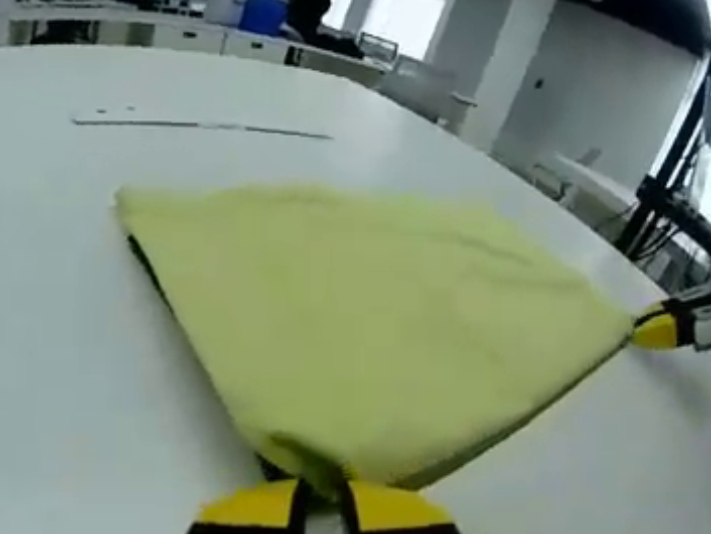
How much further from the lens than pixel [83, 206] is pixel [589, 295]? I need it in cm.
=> 14.9cm
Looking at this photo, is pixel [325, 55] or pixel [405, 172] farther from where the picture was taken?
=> pixel [325, 55]
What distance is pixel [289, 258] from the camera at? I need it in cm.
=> 22.0cm
